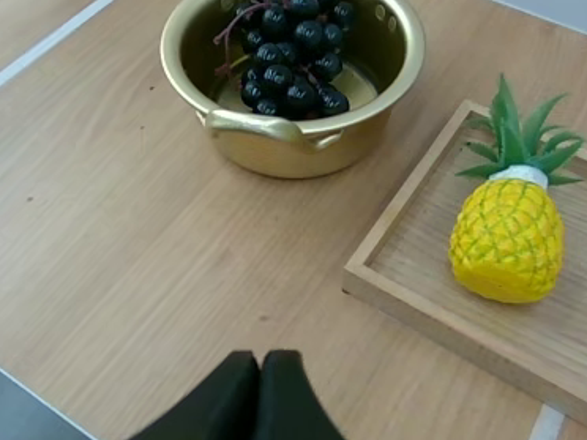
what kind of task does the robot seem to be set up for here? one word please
pick-and-place
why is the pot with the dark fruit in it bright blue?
the pot isn't blue, it's a gold color.
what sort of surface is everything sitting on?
a light wood-grain surface
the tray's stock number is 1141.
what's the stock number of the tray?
the tray's stock number is 1141.
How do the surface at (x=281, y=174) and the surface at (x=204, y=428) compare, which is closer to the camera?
surface at (x=204, y=428)
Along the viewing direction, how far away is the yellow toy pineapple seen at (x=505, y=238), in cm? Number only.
29.9
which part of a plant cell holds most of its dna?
the nucleus
